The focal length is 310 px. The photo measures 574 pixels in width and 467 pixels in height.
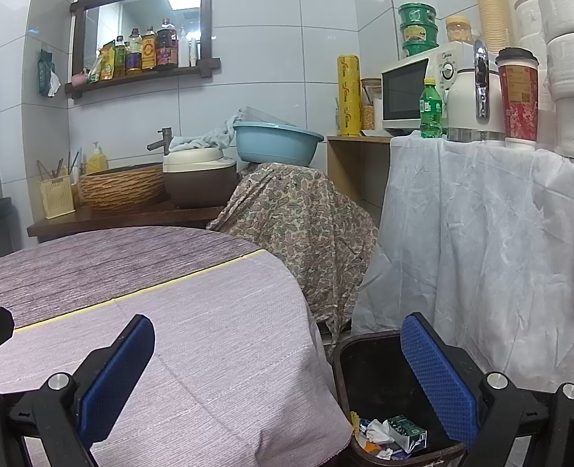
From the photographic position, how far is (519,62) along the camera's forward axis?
0.35 m

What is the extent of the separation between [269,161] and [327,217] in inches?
10.88

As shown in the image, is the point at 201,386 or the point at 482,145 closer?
the point at 201,386

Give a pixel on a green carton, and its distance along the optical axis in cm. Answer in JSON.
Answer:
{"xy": [405, 431], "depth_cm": 50.8}

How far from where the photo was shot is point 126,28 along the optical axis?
3.559 ft

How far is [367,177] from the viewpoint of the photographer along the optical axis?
1423mm

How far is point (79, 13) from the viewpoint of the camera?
96.1 centimetres

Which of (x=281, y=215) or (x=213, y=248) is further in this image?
(x=281, y=215)

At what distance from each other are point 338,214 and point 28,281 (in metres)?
0.93

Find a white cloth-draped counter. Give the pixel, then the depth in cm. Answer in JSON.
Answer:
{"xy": [503, 230], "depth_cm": 42.4}

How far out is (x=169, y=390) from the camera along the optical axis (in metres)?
0.25

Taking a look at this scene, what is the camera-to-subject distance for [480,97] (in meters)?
0.48

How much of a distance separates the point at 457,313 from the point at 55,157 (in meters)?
1.53

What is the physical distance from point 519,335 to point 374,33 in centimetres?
130.8

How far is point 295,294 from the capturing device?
0.42m

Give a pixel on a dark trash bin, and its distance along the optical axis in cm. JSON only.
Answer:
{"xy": [382, 371], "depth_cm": 57.3}

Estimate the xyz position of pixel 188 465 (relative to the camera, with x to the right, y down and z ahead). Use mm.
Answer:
(-71, 172, 172)

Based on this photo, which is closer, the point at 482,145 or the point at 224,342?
the point at 224,342

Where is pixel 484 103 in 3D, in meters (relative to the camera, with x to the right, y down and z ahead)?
(0.394, -0.255, 0.483)

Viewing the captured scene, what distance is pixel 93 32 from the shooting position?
105.0 centimetres
